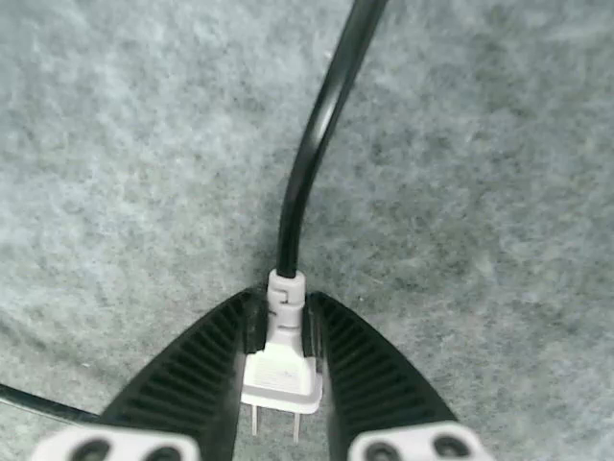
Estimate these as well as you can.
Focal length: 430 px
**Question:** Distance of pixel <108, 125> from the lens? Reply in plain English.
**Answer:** From the viewpoint of this photo, pixel <108, 125> is 10.3 cm away.

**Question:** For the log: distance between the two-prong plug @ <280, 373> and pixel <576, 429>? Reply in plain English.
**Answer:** Between the two-prong plug @ <280, 373> and pixel <576, 429>, the distance is 10.0 cm.

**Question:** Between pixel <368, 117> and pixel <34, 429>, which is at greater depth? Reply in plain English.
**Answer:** Of the pair pixel <368, 117> and pixel <34, 429>, the one farther out is pixel <34, 429>.

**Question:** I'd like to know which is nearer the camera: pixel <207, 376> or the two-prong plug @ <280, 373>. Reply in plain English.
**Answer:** Of pixel <207, 376> and the two-prong plug @ <280, 373>, nearest the camera position is pixel <207, 376>.

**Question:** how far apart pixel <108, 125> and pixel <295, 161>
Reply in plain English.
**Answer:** Going straight from pixel <108, 125> to pixel <295, 161> covers 4.6 cm.

